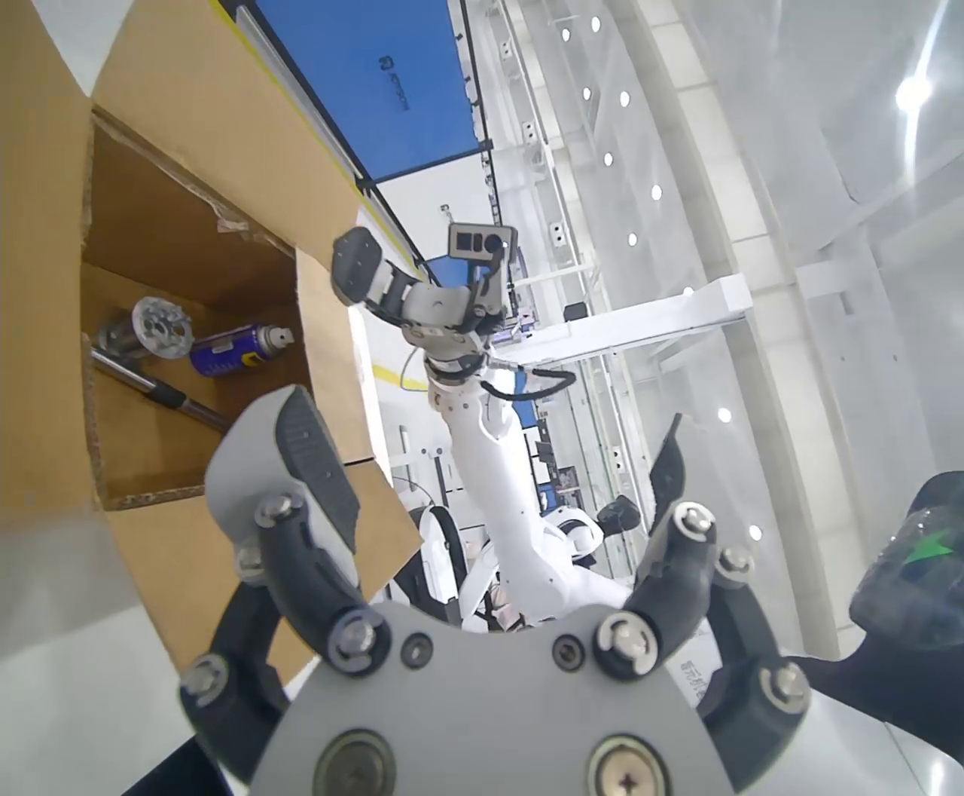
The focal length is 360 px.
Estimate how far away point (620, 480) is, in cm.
664.1
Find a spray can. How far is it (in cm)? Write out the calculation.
Pixel: (245, 347)
Opposite edges: (192, 363), (292, 333)
Size in the image = √((292 − 192)² + (363 − 333)²) = 104 px
Real size ≈ 11.9 cm
Distance = focal length × real size ÷ size in the image = 360 × 11.9 ÷ 104 = 41.2 cm
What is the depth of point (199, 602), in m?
0.177
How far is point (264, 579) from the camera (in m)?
0.076
